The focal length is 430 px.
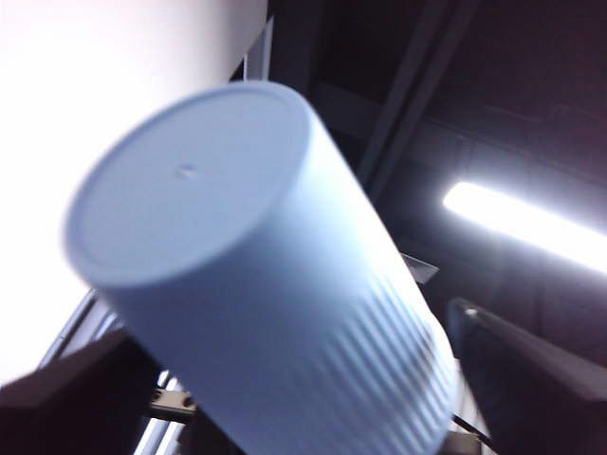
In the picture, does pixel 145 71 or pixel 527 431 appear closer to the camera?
pixel 527 431

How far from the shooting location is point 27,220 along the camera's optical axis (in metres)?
1.021

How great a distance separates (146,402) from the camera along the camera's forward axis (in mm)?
107

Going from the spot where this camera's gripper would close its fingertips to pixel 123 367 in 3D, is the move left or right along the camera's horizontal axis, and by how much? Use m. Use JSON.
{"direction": "left", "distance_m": 0.041}

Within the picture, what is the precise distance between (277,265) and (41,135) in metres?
1.096

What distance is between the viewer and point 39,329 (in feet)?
4.016

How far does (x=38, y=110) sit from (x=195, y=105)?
1037mm

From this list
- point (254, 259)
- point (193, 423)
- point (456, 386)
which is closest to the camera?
point (254, 259)

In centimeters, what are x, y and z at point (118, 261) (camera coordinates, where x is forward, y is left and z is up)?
(7.7, 3.4, -0.6)

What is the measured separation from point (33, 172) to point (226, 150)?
109.3 centimetres

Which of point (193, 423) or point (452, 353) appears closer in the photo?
point (452, 353)

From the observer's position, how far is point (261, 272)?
77 millimetres

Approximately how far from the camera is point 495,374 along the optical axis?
0.325ft

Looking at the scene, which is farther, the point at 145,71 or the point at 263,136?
the point at 145,71

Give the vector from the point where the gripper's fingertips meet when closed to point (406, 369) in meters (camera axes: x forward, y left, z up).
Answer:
(-0.032, -0.022, -0.006)

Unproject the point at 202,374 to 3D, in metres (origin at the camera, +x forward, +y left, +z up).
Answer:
(0.090, 0.022, -0.031)

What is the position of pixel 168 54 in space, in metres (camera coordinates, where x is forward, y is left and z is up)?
(1.388, 0.456, 0.557)

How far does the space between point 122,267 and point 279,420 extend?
4.9 cm

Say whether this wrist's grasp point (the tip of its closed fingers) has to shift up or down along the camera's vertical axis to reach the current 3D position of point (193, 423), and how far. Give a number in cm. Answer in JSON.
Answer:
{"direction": "down", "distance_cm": 5.1}

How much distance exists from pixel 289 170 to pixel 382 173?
9.487 ft

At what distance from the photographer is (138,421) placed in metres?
0.104

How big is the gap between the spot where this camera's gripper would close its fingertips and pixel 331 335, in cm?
4.6

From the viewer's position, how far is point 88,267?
78 millimetres

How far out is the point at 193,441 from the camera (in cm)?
16.7

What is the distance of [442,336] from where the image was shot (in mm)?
118

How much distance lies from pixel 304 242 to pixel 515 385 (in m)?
0.055

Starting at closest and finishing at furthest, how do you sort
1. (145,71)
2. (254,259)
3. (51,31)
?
(254,259) < (51,31) < (145,71)
